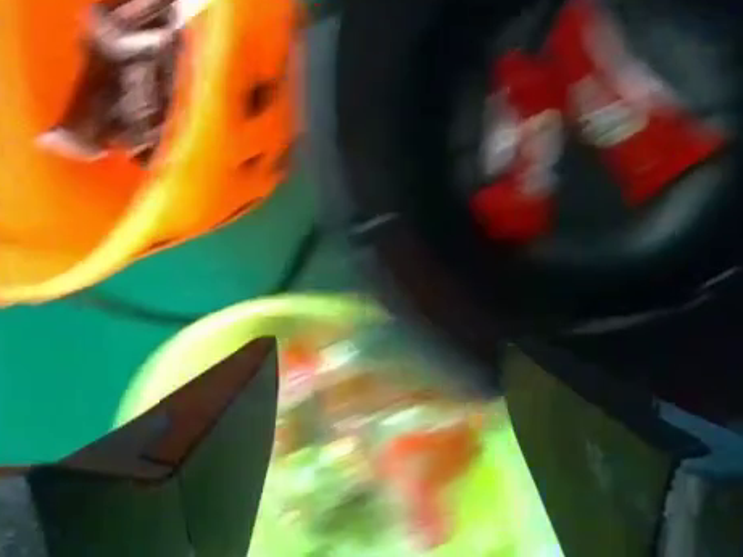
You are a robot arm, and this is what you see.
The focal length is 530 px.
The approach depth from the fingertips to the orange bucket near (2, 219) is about 4.5 in.
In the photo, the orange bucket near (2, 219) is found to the left of the gripper.
